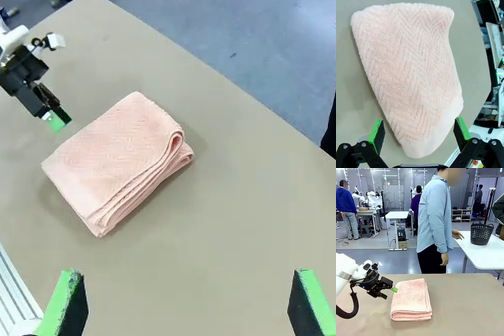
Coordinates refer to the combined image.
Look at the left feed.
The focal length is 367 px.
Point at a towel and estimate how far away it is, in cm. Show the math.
Pixel: (117, 161)
Edges: (68, 201), (172, 118)
Apparent size = √((172 - 68)² + (201 - 118)²) = 133 px
True size ≈ 24.1 cm
Depth = focal length · true size / apparent size = 367 · 24.1 / 133 = 66.5 cm
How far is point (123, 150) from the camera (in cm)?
67.5
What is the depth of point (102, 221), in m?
0.63
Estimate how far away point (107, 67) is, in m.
0.86
